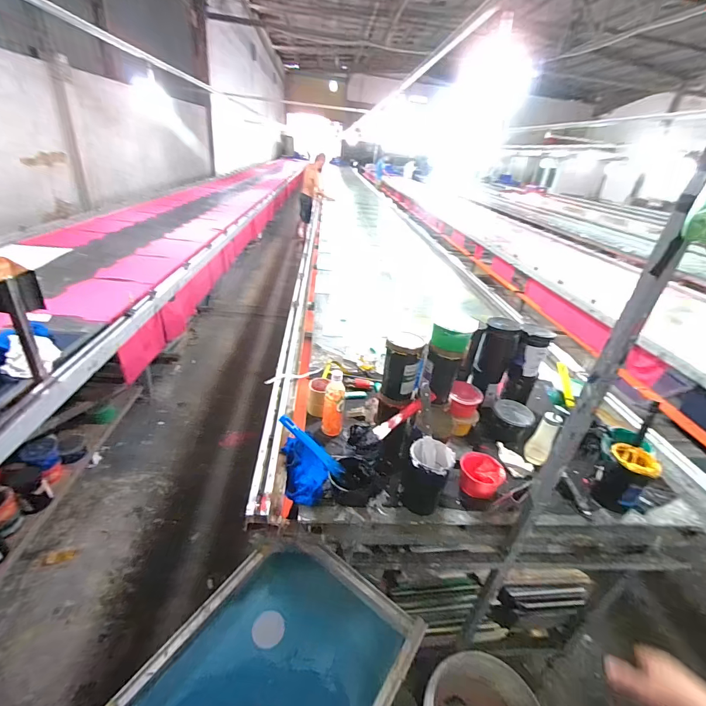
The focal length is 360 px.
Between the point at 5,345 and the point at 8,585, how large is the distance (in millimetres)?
974

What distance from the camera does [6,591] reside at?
1.446m

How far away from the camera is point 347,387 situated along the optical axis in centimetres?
134.7

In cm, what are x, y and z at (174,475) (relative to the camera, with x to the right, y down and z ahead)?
(-98.8, 67.8, 200.3)

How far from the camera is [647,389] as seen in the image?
78.24 inches

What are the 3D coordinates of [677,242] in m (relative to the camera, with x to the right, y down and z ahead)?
(0.469, -0.159, 0.526)

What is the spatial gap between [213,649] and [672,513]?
47.24 inches

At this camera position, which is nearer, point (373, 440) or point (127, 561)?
point (373, 440)

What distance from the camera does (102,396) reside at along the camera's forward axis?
6.845ft

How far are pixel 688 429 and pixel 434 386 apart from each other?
172.8 centimetres

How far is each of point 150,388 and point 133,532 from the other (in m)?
1.055

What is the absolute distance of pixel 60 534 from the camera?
5.783 ft

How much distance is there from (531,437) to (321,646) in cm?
79.4

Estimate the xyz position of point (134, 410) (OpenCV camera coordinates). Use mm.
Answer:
(-1411, 378, 2342)

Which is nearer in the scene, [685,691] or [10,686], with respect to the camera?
[685,691]

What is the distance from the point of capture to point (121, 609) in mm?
1449

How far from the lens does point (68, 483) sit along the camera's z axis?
5.872 ft

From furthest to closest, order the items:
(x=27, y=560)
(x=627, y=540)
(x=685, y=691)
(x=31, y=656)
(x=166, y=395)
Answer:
(x=166, y=395) → (x=27, y=560) → (x=31, y=656) → (x=627, y=540) → (x=685, y=691)

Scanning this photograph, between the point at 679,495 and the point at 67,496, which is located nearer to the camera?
the point at 679,495

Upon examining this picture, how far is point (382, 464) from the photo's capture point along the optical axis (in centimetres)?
107.3

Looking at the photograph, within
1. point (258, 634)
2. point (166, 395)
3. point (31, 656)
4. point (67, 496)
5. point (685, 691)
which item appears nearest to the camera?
point (685, 691)

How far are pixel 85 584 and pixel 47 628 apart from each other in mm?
164

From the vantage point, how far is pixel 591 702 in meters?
1.251
